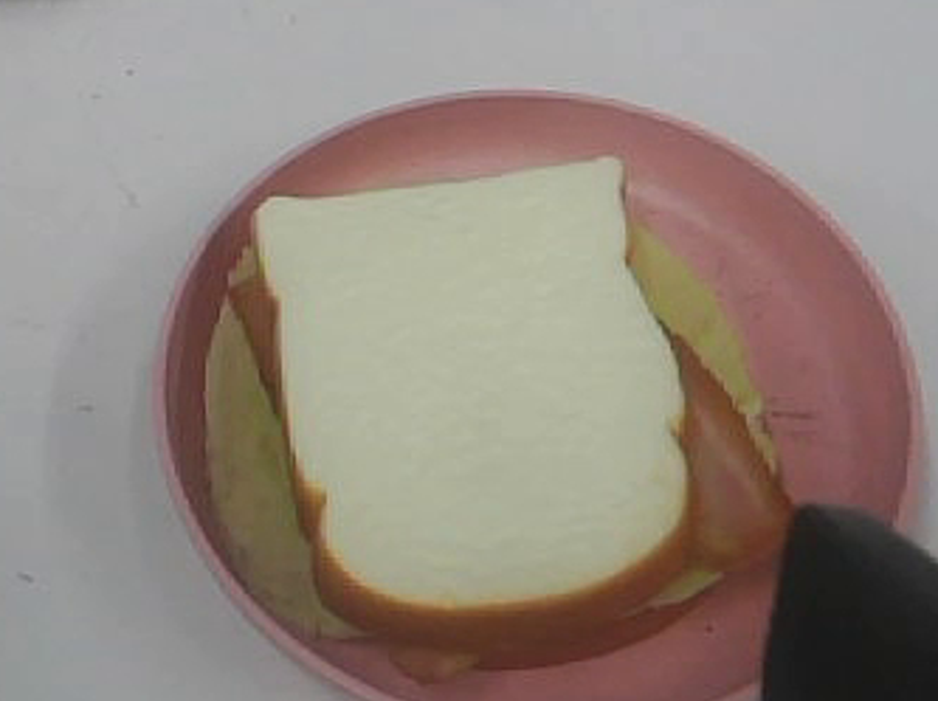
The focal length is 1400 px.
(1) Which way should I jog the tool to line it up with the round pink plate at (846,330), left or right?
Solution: It's right for the round pink plate at (846,330).
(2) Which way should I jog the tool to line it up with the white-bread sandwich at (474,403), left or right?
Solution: It's right for the white-bread sandwich at (474,403).
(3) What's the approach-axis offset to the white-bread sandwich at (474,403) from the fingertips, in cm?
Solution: 20.8 cm.
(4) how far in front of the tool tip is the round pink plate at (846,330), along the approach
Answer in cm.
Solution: 25.9 cm in the pointing direction.
